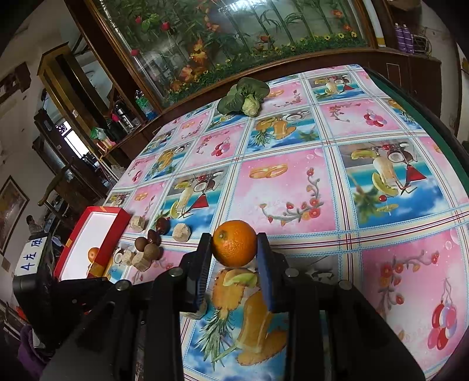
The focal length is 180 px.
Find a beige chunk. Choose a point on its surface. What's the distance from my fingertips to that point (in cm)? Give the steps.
Where the fingertips would meet: at (234, 243), depth ≈ 12.9 cm
Beige chunk: at (181, 233), depth ≈ 21.8 cm
Ahead = object depth - fingertip depth = 21.8 - 12.9 = 8.9 cm
Right of the fingertips ≈ -6.5 cm
Down from the fingertips ≈ 1.4 cm
Total distance = √(ahead² + right² + down²) = √(8.9² + (-6.5)² + 1.4²) = 11.1 cm
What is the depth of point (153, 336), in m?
0.040
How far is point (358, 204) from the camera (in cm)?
14.9
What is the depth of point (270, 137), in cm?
29.5
